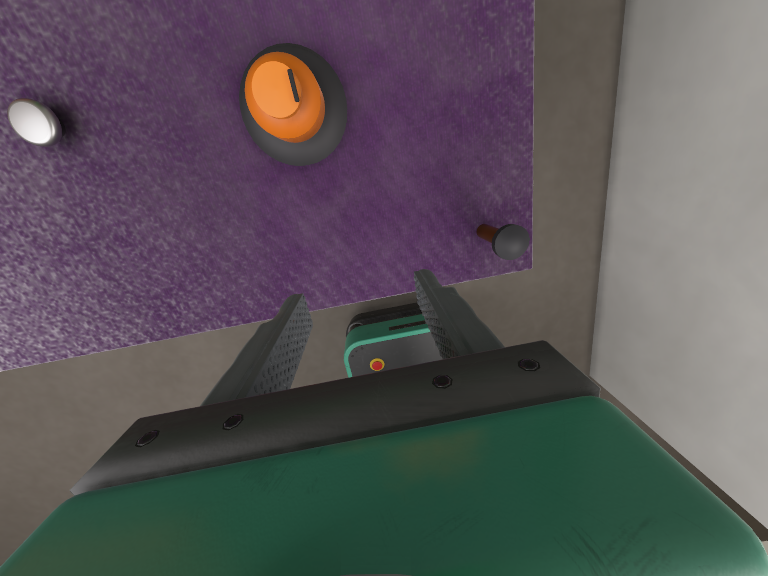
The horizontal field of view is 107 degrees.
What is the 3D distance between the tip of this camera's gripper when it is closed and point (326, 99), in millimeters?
161

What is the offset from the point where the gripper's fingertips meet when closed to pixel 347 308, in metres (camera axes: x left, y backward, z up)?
(0.131, -0.941, -0.074)

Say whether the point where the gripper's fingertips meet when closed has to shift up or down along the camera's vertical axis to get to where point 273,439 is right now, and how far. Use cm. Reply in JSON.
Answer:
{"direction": "down", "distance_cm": 2.5}

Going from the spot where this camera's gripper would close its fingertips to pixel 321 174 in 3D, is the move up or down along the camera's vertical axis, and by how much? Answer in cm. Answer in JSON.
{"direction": "up", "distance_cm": 10.8}

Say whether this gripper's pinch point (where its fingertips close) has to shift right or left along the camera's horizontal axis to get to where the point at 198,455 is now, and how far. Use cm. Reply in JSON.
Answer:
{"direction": "left", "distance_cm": 2.5}

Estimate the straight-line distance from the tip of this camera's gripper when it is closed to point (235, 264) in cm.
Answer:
16.0

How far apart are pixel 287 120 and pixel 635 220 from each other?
3.842 feet

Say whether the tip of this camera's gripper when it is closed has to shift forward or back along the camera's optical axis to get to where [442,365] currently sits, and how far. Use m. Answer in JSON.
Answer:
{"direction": "back", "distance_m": 0.113}

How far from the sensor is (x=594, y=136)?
3.151 ft

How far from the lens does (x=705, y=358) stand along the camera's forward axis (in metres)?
0.805

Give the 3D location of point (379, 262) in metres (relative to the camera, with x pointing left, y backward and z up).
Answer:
(0.004, -0.282, 0.025)

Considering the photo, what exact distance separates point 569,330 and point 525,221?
1187 mm

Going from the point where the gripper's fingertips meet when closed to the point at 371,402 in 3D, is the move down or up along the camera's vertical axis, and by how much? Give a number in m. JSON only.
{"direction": "down", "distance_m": 0.019}

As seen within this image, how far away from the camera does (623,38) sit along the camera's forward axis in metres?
0.862

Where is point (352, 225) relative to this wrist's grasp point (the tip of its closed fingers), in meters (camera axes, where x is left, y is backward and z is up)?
(0.016, -0.083, 0.066)

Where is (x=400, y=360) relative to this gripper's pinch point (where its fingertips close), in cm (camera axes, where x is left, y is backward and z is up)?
(-6.8, -74.1, -23.0)

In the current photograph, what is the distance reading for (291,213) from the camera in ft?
0.855

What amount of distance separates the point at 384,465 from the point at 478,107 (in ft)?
0.908

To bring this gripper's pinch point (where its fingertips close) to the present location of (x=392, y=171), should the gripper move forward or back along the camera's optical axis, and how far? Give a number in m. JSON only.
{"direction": "forward", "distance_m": 0.068}

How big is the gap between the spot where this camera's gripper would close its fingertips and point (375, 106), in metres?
0.166
